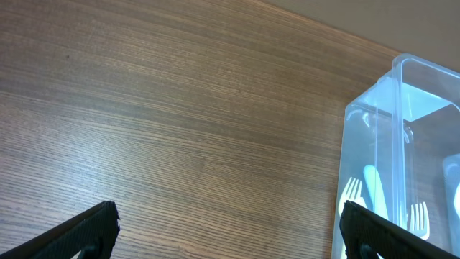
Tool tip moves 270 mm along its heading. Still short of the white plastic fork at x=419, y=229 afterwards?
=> No.
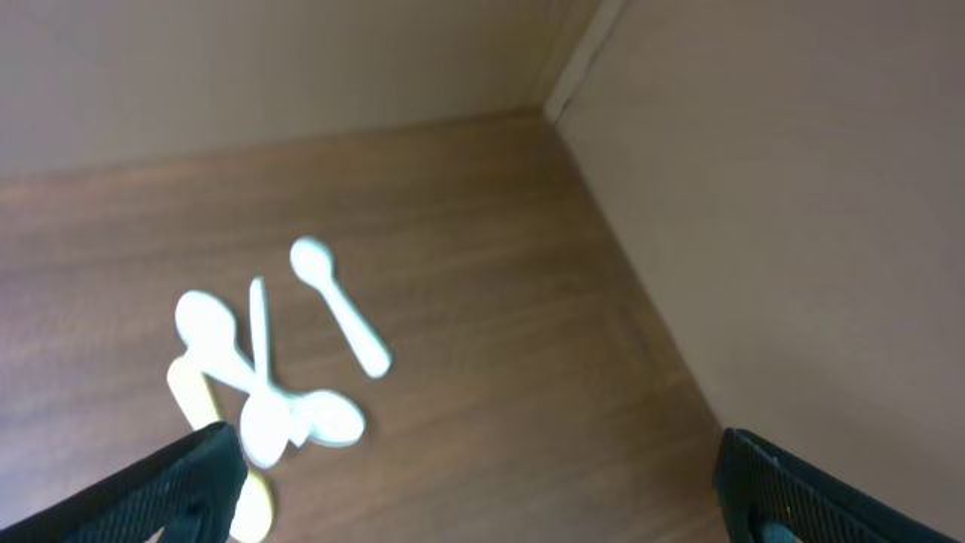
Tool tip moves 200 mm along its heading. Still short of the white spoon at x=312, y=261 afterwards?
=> Yes.
